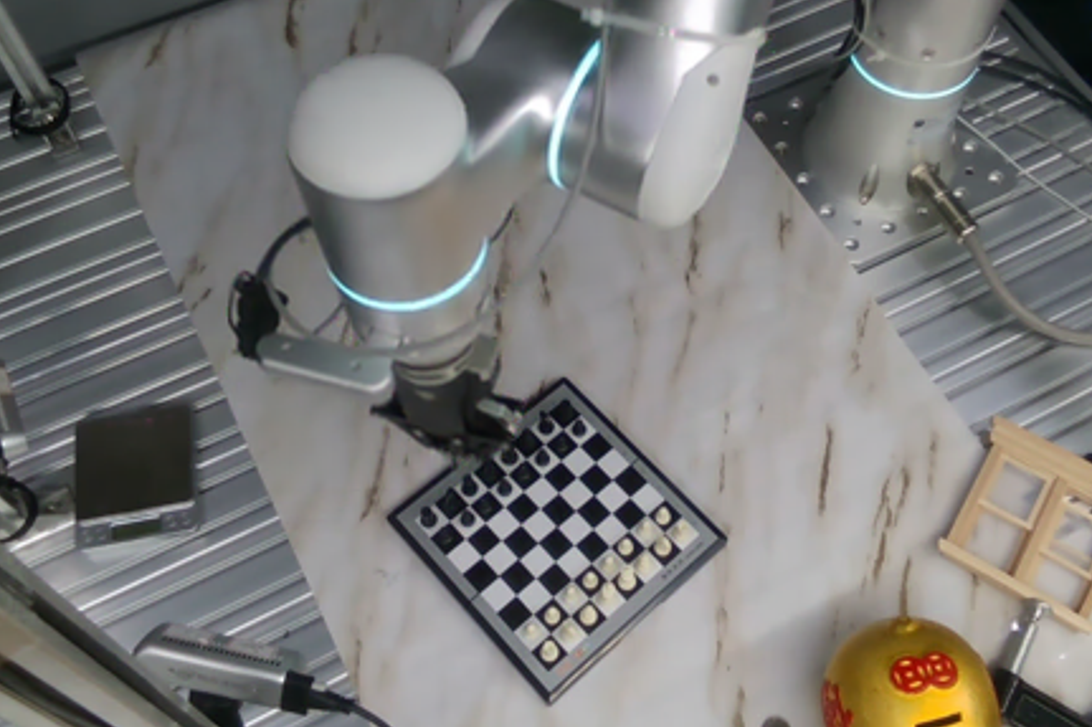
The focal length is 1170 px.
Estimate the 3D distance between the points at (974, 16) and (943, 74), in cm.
7.0
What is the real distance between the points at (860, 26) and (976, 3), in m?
0.117
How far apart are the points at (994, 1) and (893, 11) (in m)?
0.084
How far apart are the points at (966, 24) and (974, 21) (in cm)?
0.7
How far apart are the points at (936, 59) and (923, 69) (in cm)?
1.6
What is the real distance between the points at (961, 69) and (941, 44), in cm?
5.1
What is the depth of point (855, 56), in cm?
109.3
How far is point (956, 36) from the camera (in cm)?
101.3
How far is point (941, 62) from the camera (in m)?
1.040
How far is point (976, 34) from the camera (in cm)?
102.2
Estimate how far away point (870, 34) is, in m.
1.053
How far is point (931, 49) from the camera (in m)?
1.025
